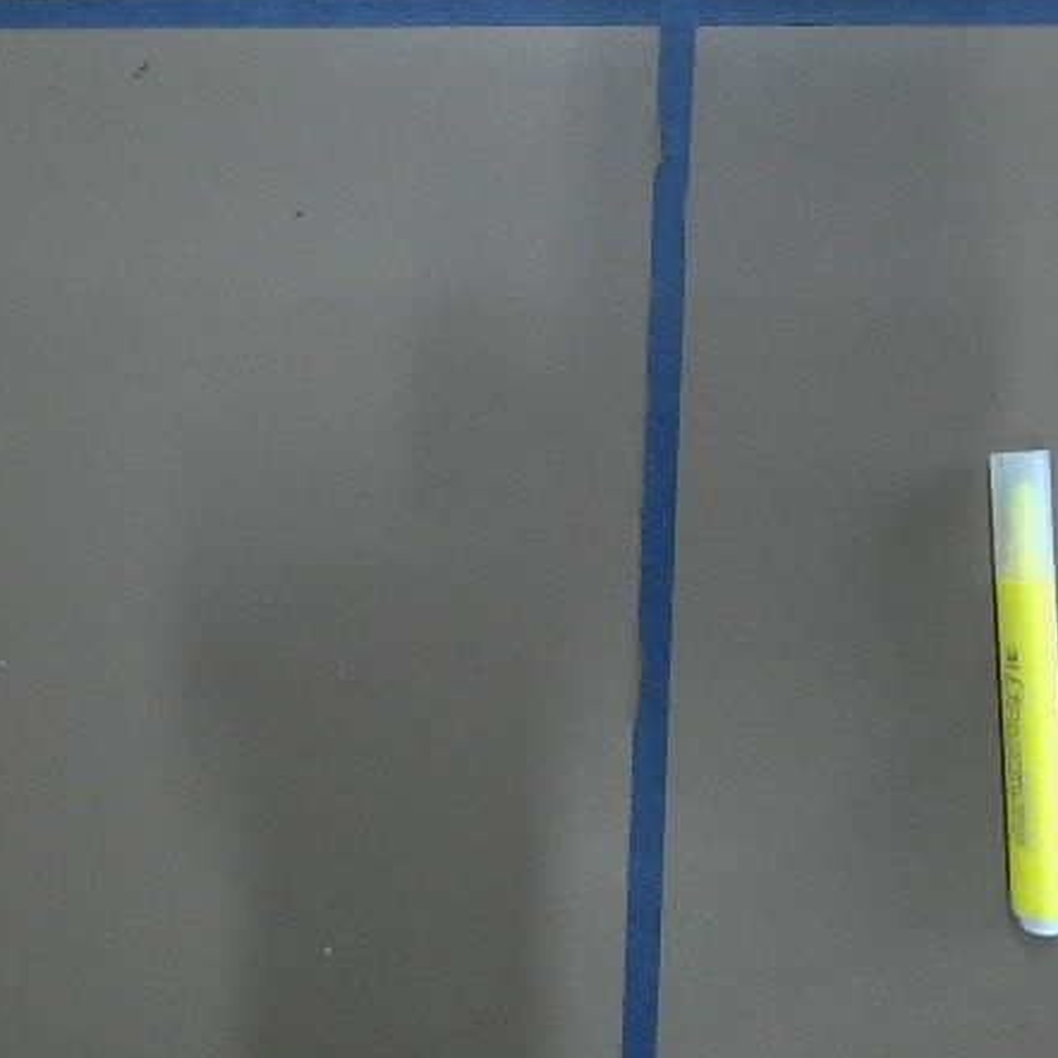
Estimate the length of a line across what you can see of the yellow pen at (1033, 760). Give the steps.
True size ≈ 13.3 cm
Endpoints: (1018, 454), (1042, 934)
Size in pixels = √((1042 - 1018)² + (934 - 454)²) = 481 px
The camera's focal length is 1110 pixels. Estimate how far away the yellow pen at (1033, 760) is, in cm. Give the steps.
Depth = focal length × true size / size in pixels = 1110 × 13.3 / 481 = 30.7 cm
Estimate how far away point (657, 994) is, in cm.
32.3
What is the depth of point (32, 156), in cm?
33.5
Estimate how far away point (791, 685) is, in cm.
31.9
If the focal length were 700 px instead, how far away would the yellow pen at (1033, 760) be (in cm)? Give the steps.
Depth = focal length × true size / size in pixels = 700 × 13.3 / 481 = 19.4 cm
